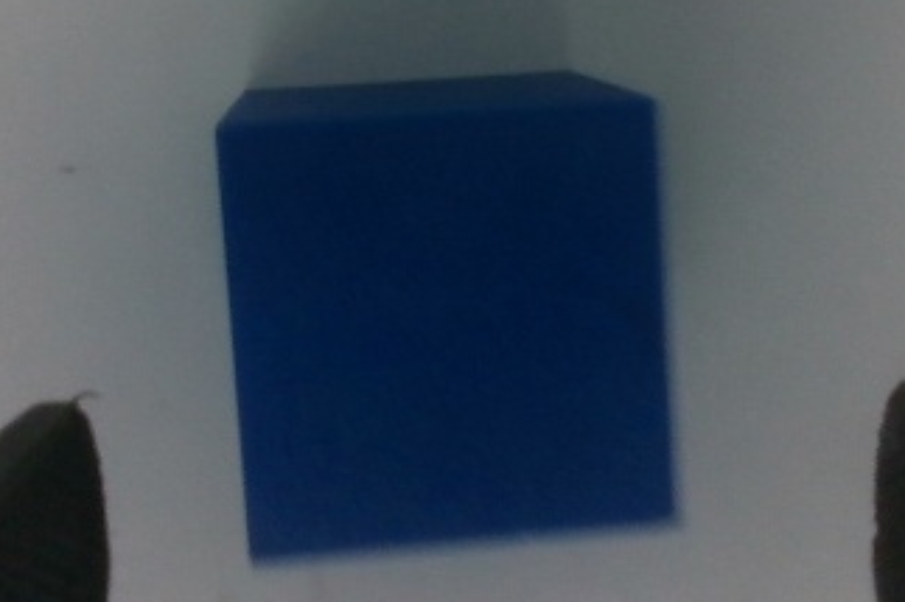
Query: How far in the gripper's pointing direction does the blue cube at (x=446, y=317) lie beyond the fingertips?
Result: 2.8 centimetres
